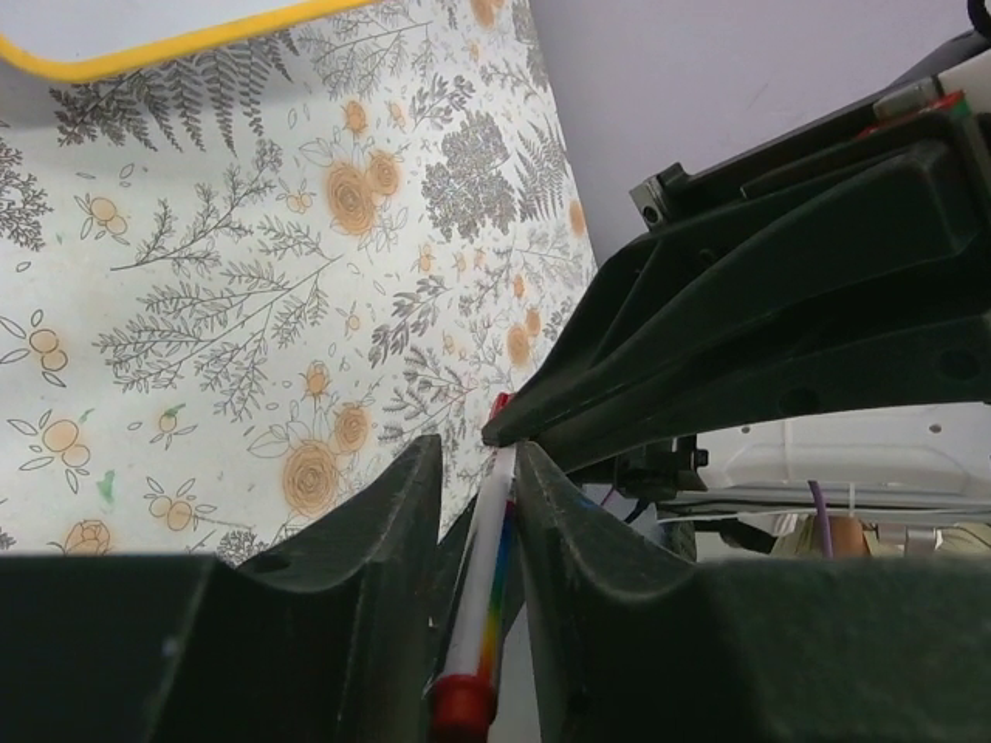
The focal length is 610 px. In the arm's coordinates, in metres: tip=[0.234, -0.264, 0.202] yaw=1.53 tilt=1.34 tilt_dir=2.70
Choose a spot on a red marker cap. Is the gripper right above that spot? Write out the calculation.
Red marker cap: at (462, 697)
Where the gripper would land: (95, 474)
Offset right in the picture: about -0.048 m (measured parallel to the ground, though from here the point appears right of the landing spot)
Offset up in the picture: about -0.042 m
Picture right, in the arm's axes = (cos(yaw), sin(yaw)) = (cos(1.53), sin(1.53)) = (0.041, 0.999)
Picture up, in the arm's axes = (-sin(yaw), cos(yaw)) = (-0.999, 0.041)
Move = offset right * picture right + offset up * picture up = -0.048 * (0.041, 0.999) + (-0.042) * (-0.999, 0.041) = (0.040, -0.050) m
Target = tip + move = (0.234, -0.264) + (0.040, -0.050) = (0.274, -0.314) m
Distance to move = sqrt(0.040^2 + (-0.050)^2) = 0.064 m
Lined up (within 0.02 m)? 0.064 >= 0.02, so no
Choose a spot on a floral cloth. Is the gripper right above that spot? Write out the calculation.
Floral cloth: at (290, 246)
Where the gripper would land: (95, 474)
Offset right in the picture: about 0.080 m
Offset up in the picture: about 0.129 m
Picture right, in the arm's axes = (cos(yaw), sin(yaw)) = (cos(1.53), sin(1.53)) = (0.041, 0.999)
Picture up, in the arm's axes = (-sin(yaw), cos(yaw)) = (-0.999, 0.041)
Move = offset right * picture right + offset up * picture up = 0.080 * (0.041, 0.999) + 0.129 * (-0.999, 0.041) = (-0.126, 0.085) m
Target = tip + move = (0.234, -0.264) + (-0.126, 0.085) = (0.108, -0.179) m
Distance to move = sqrt((-0.126)^2 + 0.085^2) = 0.152 m
Lined up (within 0.02 m)? 0.152 >= 0.02, so no
